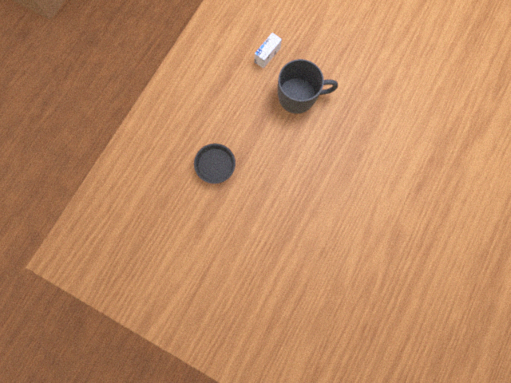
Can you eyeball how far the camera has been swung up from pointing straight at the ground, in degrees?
12 degrees
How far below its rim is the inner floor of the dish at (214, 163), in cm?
1.2 centimeters
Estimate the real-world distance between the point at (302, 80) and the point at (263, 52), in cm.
9.5 centimeters
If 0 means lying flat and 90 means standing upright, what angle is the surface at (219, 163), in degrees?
0 degrees
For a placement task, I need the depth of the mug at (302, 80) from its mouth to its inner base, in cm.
6.2 centimeters
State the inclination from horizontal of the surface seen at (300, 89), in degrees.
0 degrees
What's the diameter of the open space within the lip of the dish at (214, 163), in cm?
7.2 centimeters
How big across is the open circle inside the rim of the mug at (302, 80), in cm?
7.9 centimeters
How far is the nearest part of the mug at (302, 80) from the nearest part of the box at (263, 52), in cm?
4.9 centimeters
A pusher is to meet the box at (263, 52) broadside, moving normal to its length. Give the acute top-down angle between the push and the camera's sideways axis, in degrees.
33 degrees
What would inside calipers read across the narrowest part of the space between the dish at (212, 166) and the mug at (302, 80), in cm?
13.5 centimeters
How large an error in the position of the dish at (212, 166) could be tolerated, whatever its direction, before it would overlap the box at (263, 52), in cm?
18.5 centimeters
